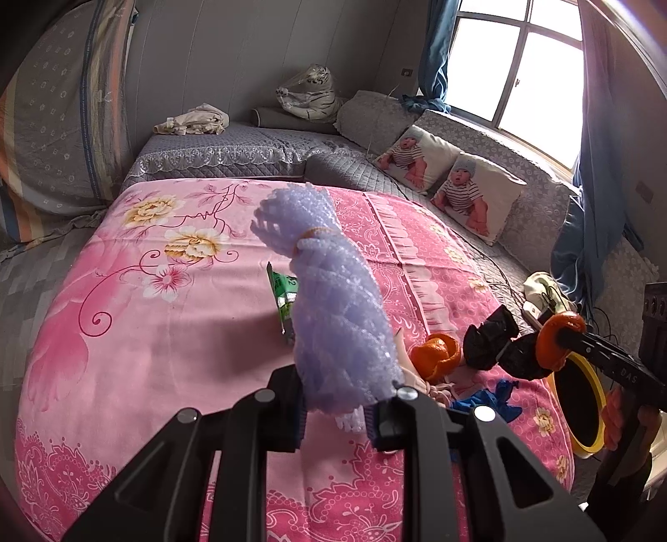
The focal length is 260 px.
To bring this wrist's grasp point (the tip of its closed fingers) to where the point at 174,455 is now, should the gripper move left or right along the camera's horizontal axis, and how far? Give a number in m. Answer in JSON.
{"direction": "left", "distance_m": 0.041}

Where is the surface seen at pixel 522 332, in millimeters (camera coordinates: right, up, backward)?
(522, -134, -561)

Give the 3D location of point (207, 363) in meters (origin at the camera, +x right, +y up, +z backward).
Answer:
(-0.118, -0.074, -0.210)

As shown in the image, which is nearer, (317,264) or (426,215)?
(317,264)

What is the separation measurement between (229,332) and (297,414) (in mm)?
194

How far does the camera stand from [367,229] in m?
0.45

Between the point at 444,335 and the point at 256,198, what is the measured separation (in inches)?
14.92

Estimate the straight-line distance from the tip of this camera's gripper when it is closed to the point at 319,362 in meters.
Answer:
0.05

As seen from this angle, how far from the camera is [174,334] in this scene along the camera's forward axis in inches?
8.61

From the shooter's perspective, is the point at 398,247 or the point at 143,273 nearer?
the point at 143,273

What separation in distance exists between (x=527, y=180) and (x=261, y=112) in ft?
6.07

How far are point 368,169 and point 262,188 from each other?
959mm

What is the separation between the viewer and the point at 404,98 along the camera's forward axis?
1490mm

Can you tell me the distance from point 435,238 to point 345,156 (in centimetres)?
104.4

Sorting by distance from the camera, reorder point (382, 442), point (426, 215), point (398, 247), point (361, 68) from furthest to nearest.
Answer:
point (361, 68)
point (426, 215)
point (398, 247)
point (382, 442)

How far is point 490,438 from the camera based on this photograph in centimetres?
5.1

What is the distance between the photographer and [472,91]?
1351 mm

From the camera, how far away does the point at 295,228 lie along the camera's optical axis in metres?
0.11

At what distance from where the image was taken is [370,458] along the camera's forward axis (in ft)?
0.59

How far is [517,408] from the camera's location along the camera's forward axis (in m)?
0.20

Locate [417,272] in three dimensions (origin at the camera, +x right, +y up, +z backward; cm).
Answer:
(13.1, 1.8, -38.8)

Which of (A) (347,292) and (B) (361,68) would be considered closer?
(A) (347,292)

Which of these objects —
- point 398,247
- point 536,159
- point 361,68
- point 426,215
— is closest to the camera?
point 398,247

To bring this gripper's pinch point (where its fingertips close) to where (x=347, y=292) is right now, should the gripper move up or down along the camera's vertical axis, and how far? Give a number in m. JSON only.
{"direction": "up", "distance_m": 0.032}

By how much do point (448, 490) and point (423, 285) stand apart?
35.1 centimetres

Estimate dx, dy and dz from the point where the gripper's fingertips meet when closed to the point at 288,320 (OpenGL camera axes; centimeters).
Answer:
(-4.0, 0.2, -9.4)

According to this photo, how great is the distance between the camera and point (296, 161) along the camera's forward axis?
1.28m
